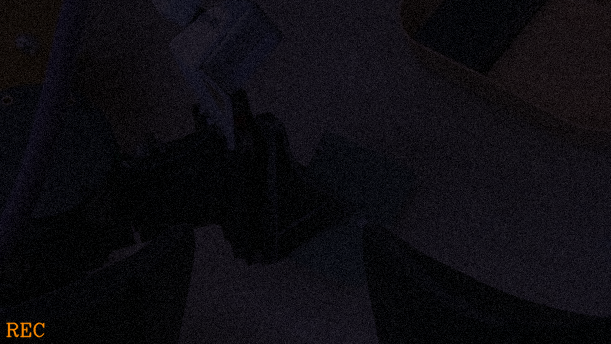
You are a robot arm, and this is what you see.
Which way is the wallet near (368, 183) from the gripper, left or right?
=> Right.
